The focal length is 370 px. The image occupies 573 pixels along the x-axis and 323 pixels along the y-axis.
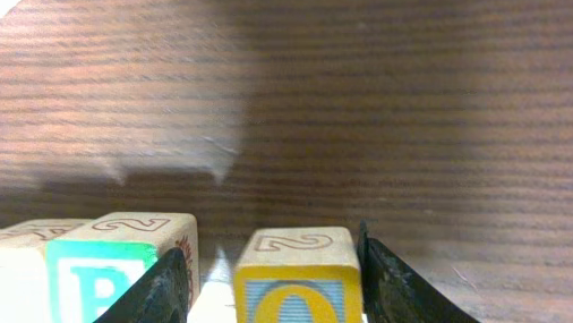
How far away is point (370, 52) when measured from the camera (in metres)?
0.108

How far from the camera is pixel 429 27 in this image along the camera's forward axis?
10.7 cm

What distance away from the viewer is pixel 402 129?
0.361 ft

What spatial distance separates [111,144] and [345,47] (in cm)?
8.1

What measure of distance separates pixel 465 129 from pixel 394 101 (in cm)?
2.2

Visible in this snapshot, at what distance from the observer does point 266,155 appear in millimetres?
114

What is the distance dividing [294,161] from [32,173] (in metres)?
0.090

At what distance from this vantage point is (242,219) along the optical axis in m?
0.116

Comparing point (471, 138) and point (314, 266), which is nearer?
point (314, 266)

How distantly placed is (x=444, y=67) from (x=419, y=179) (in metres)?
0.033

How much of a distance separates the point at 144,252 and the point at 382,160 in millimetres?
71

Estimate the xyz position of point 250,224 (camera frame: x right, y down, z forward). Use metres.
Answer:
(-0.011, 0.020, 0.116)

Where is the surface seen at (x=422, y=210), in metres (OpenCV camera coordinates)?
(0.040, 0.014, 0.112)

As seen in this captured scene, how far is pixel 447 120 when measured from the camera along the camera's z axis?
0.109 metres

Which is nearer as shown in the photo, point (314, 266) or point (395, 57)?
point (314, 266)

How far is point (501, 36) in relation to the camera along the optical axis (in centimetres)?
10.6

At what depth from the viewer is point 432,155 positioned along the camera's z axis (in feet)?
0.362

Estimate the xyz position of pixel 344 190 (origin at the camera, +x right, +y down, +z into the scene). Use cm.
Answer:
(1.7, 0.9, 11.3)

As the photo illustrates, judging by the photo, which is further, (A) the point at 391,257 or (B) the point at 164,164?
(B) the point at 164,164

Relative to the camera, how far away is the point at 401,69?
0.356ft

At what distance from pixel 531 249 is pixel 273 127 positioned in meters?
0.083
